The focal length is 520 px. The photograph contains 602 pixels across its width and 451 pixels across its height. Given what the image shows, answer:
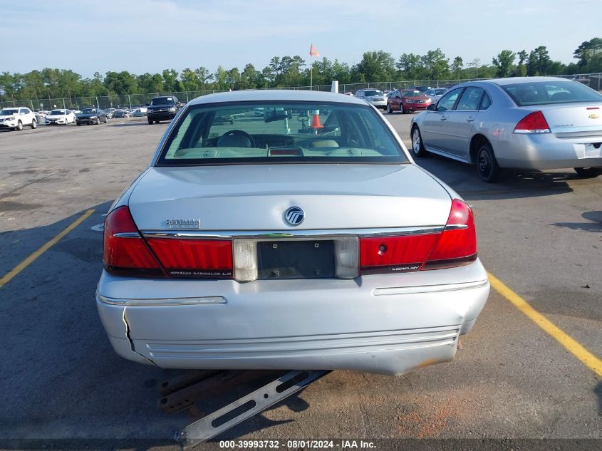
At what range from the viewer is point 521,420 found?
2.66m

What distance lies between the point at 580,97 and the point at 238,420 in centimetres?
722

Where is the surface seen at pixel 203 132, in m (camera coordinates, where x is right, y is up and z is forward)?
(-0.77, 0.73, 4.05)

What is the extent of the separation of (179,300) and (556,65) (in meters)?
81.1

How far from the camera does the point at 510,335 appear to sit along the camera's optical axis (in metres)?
3.54

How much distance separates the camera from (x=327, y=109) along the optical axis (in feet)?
12.6

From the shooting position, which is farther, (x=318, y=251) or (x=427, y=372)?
(x=427, y=372)

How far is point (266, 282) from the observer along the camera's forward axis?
2389 millimetres

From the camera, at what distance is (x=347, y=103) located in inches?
152

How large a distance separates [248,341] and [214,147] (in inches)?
66.0

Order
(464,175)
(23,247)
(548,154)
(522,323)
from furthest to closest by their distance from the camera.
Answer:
(464,175)
(548,154)
(23,247)
(522,323)

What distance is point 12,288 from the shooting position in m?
4.64

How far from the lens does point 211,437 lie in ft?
7.63

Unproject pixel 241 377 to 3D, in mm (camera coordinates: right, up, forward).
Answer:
(-320, -822, 2793)

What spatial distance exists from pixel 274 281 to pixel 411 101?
93.2ft

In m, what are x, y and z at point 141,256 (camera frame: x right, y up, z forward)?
(-0.75, -0.14, 2.41)

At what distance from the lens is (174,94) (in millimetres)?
58250

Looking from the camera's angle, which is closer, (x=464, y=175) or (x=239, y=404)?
(x=239, y=404)

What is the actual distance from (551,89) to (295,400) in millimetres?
6763

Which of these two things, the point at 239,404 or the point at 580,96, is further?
the point at 580,96

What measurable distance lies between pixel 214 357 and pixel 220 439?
512 millimetres

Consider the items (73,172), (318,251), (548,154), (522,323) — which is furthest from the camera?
(73,172)

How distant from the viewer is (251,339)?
232 cm
